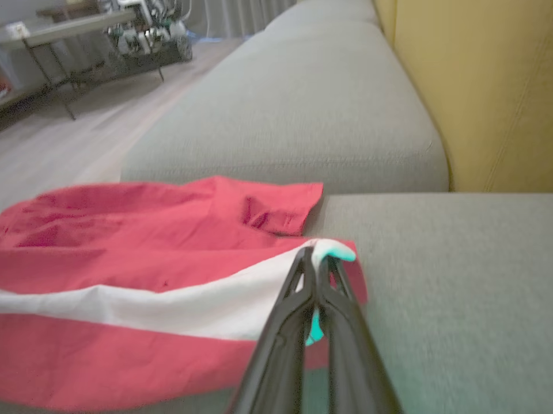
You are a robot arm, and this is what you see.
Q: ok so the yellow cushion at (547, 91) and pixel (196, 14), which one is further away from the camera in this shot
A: I think pixel (196, 14).
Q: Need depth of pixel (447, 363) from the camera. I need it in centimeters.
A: Looks like 14.7 centimeters.
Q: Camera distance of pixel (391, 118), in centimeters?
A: It's 44.4 centimeters away.
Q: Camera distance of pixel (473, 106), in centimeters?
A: 33.1 centimeters or so.
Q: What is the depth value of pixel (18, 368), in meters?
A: 0.175 meters from the camera.
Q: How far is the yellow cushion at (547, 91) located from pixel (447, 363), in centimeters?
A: About 27.7 centimeters, straight-line.
